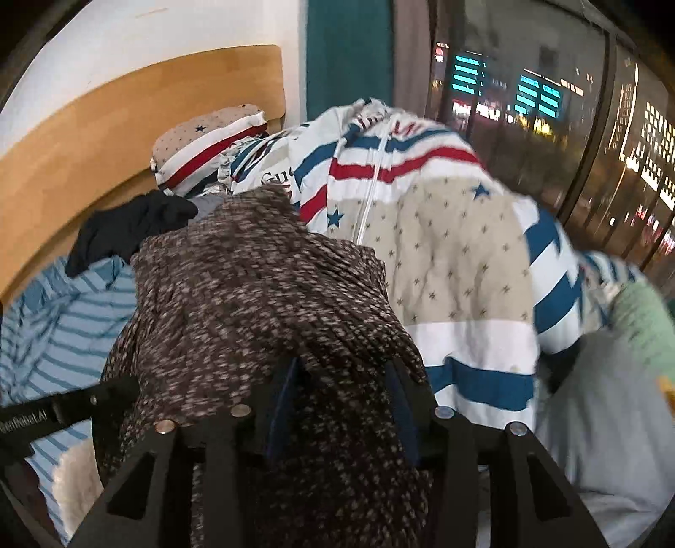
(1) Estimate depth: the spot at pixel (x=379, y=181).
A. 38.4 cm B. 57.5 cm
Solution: A.
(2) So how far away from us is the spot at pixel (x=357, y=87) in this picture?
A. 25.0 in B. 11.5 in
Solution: A.
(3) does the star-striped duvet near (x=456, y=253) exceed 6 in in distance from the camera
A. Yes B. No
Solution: A.
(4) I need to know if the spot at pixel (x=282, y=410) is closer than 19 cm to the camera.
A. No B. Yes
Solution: B.
